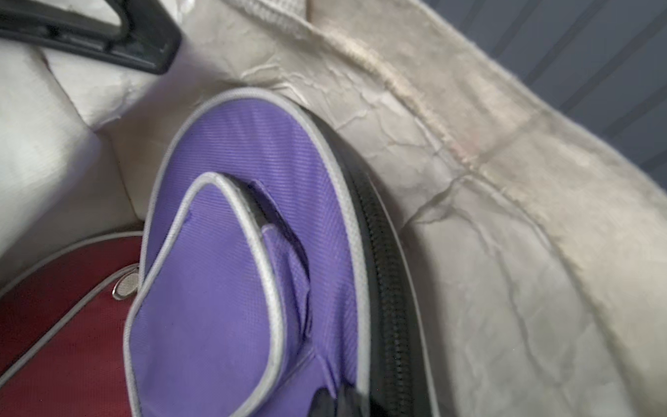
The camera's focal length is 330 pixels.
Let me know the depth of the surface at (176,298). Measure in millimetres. 160 mm
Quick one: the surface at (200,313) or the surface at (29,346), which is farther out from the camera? The surface at (29,346)
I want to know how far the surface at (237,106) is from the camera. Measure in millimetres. 132 mm
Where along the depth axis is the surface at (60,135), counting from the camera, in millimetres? 117 mm
